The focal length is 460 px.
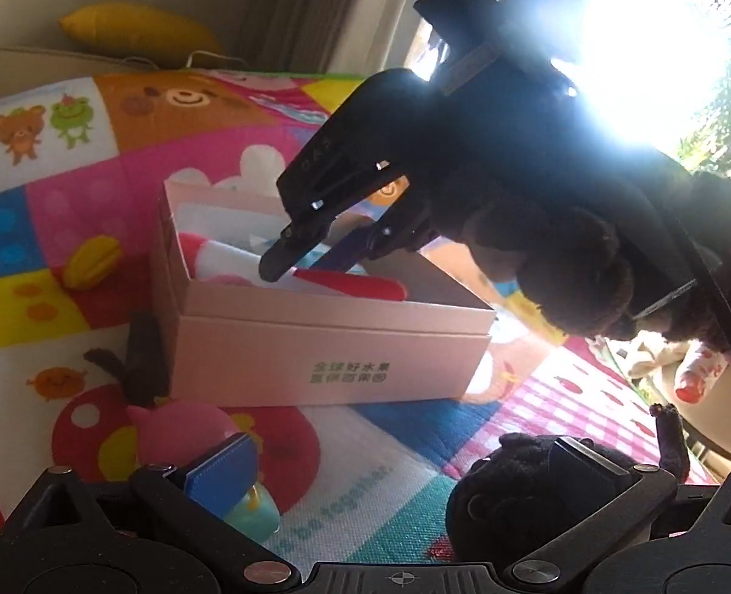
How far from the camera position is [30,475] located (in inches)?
5.26

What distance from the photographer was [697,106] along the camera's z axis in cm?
141.7

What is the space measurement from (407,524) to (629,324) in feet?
0.43

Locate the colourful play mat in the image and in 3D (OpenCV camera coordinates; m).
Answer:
(16,269), at (-0.263, -0.026, 0.267)

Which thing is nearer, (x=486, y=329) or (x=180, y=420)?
(x=180, y=420)

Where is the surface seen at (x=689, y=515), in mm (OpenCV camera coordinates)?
(70, 47, 72)

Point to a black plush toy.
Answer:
(498, 488)

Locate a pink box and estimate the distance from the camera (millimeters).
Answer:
(333,348), 234 millimeters

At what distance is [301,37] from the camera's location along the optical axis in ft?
2.65

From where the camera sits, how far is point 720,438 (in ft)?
2.43

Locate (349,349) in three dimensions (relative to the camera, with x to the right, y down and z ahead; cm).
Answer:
(-0.8, 2.7, 23.9)

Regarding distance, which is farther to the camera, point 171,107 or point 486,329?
point 171,107

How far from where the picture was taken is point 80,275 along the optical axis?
26.9 cm

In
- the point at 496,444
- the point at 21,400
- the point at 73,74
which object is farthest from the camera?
the point at 73,74

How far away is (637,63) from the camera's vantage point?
165.6cm

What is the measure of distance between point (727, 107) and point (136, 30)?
2019 millimetres

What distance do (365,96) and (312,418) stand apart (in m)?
0.16

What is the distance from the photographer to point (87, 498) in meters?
0.07

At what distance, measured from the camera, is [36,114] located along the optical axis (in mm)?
324

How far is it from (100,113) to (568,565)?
480 mm
